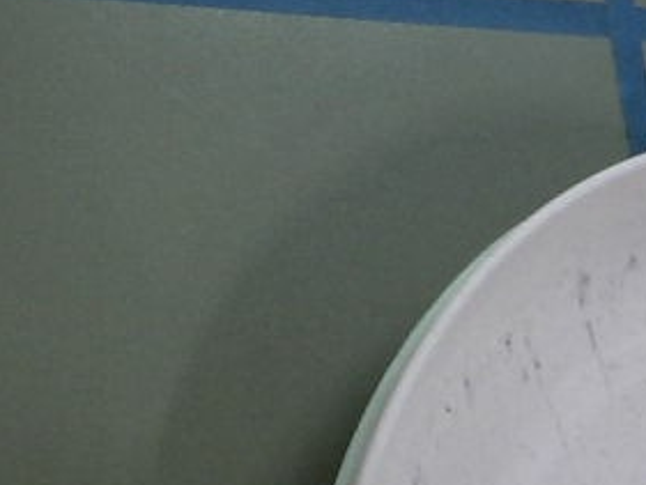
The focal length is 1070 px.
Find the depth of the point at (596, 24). approximately 278 mm
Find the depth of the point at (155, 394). approximately 216 mm
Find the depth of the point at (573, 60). approximately 272 mm
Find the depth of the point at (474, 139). approximately 256 mm
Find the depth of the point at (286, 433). approximately 224 mm
